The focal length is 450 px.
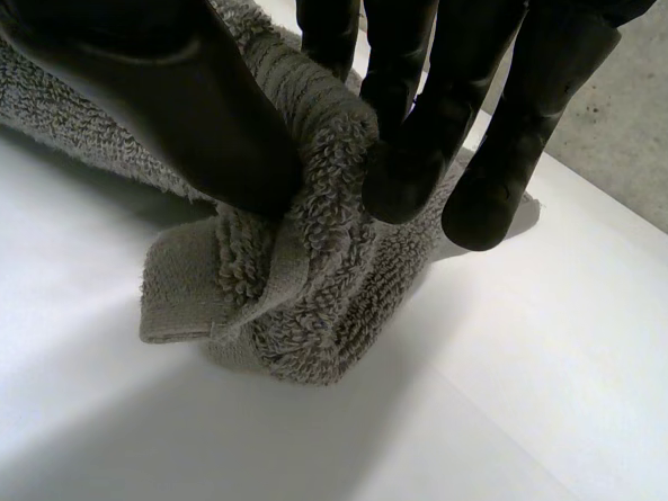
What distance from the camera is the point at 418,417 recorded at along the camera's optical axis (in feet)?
0.502

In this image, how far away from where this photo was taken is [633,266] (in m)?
0.382

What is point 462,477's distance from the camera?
144 millimetres

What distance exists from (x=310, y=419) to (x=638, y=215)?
0.608 metres

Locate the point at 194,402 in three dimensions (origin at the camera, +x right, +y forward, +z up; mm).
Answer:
(-40, 126, -43)

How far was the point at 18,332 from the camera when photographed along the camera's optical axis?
0.407 ft

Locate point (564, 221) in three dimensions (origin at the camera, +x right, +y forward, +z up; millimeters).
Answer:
(214, 407, 27)

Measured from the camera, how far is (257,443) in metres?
0.126

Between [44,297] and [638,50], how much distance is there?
662 millimetres

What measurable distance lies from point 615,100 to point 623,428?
20.24 inches

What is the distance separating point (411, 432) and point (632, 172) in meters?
0.583

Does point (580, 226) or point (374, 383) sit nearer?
point (374, 383)

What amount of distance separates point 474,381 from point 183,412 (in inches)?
4.40

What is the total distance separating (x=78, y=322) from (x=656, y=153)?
0.656 m

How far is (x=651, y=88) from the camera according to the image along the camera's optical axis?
537 mm

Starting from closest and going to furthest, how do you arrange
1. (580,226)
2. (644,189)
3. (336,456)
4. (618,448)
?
(336,456) → (618,448) → (580,226) → (644,189)

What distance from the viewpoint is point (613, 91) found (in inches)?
22.04

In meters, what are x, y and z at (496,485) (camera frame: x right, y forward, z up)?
(0.054, 0.146, -0.079)

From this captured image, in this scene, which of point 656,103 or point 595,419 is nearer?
point 595,419

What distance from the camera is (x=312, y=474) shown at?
126 millimetres

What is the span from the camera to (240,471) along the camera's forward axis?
0.390ft

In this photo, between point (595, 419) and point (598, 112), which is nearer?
point (595, 419)

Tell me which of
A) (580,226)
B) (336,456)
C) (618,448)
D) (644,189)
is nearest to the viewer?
(336,456)
